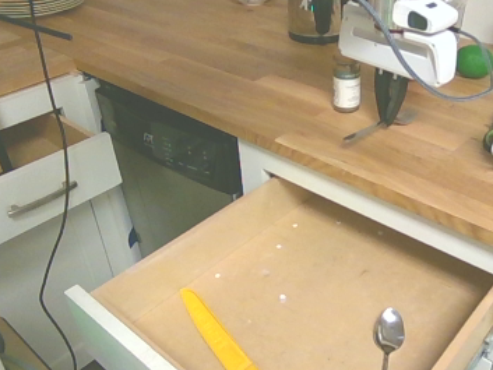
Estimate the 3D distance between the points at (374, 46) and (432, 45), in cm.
10.9
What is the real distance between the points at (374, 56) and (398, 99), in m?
0.08
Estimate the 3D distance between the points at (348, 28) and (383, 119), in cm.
15.5
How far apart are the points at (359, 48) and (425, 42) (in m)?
0.13
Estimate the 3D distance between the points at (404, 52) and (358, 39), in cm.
8.9
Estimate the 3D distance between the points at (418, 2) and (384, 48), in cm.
9.1
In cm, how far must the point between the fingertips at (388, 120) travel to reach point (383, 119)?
1.2
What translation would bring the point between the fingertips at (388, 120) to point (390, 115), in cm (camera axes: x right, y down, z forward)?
-0.1, -0.7, -2.1
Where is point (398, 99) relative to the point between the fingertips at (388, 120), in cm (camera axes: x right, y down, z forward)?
1.1, -3.0, -3.5
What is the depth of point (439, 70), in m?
0.76
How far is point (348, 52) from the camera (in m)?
0.87
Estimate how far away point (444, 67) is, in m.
0.76
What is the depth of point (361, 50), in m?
0.85
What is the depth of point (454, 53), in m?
0.76
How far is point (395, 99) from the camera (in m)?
0.85
